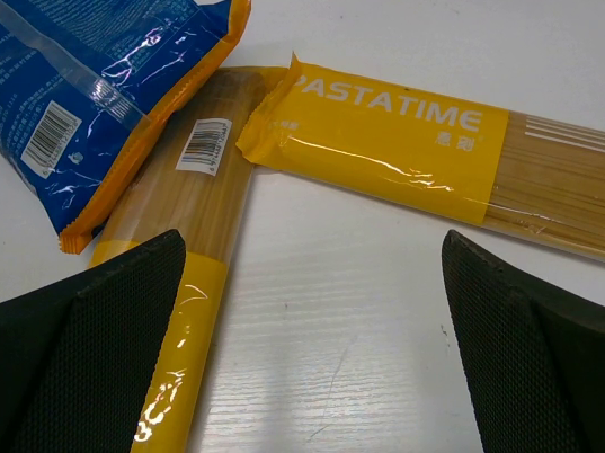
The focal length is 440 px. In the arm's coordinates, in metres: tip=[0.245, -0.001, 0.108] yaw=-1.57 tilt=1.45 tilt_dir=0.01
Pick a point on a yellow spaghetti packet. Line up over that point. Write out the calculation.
Yellow spaghetti packet: at (589, 193)
Spot straight below the gripper: (329, 322)
Gap right in the picture ≈ 0.142 m
Gap up in the picture ≈ 0.060 m
Picture right, in the arm's axes = (cos(yaw), sin(yaw)) = (cos(-1.57), sin(-1.57)) = (0.001, -1.000)
Picture up, in the arm's axes = (-sin(yaw), cos(yaw)) = (1.000, 0.001)
Move = gap right × picture right + gap up × picture up = 0.142 × (0.001, -1.000) + 0.060 × (1.000, 0.001) = (0.060, -0.142) m
New position = tip + move = (0.245, -0.001) + (0.060, -0.142) = (0.305, -0.143) m
Length of the move = √(0.060² + (-0.142)²) = 0.154 m
Lined up already (within 0.02 m)? 0.154 ≥ 0.02, so no
